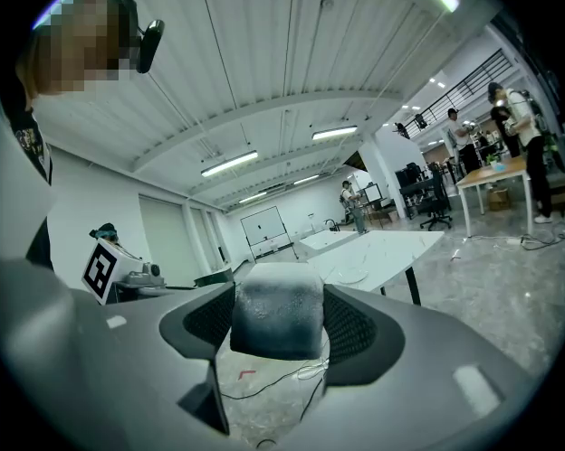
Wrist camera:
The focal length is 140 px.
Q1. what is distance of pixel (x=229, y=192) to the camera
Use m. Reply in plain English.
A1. The picture puts pixel (x=229, y=192) at a depth of 4.62m.

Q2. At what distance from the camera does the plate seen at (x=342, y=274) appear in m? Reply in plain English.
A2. Measured from the camera, the plate seen at (x=342, y=274) is 0.68m away.

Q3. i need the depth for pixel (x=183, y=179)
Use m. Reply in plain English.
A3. Measured from the camera, pixel (x=183, y=179) is 2.75m away.

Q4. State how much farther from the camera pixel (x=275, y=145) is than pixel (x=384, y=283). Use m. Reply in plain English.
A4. The front-to-back separation from pixel (x=384, y=283) back to pixel (x=275, y=145) is 2.56m.

